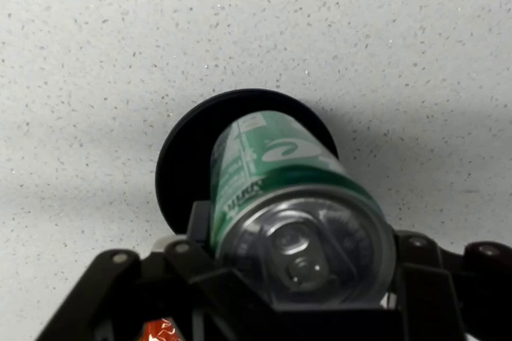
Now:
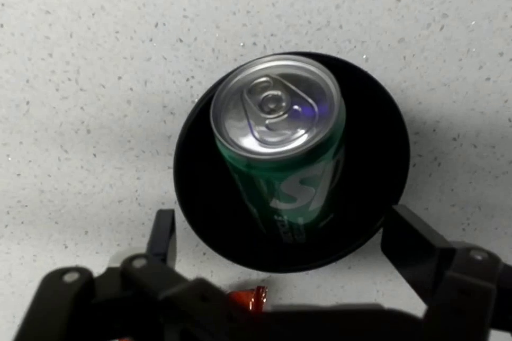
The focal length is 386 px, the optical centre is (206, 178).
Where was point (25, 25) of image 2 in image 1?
[23, 58]
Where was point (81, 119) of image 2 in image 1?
[74, 134]
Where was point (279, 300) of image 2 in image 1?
hidden
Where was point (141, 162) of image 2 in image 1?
[127, 168]
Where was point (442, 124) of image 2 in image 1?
[374, 123]
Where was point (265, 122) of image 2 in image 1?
moved
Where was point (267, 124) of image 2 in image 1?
moved
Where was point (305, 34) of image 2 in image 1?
[257, 56]
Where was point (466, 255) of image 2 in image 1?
on the gripper
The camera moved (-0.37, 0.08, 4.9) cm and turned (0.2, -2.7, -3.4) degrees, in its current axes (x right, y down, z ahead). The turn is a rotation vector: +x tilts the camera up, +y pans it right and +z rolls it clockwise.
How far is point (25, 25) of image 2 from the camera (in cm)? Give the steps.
Same point in image 1: (23, 58)
Lens distortion: small
With the camera's turn undone = (23, 58) rotated by (-0.2, 2.7, 3.4) degrees = (52, 52)
Shift in x = 52 - 25 = 27 px
Pixels from centre = 52 - 206 = -154 px
Depth = (focal length * move right - pixels from centre * move ahead) / shift = (386 * (-0.37) - (-154) * 4.9) / 27 = (-142.82 - (-754.6)) / 27 = 611.78 / 27 = 22.7 cm
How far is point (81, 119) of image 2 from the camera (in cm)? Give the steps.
Same point in image 1: (74, 134)
Lens distortion: small
With the camera's turn undone = (74, 134) rotated by (-0.2, 2.7, 3.4) degrees = (97, 129)
Shift in x = 97 - 81 = 16 px
Pixels from centre = 97 - 206 = -109 px
Depth = (focal length * move right - pixels from centre * move ahead) / shift = (386 * (-0.37) - (-109) * 4.9) / 16 = (-142.82 - (-534.1)) / 16 = 391.28 / 16 = 24.5 cm
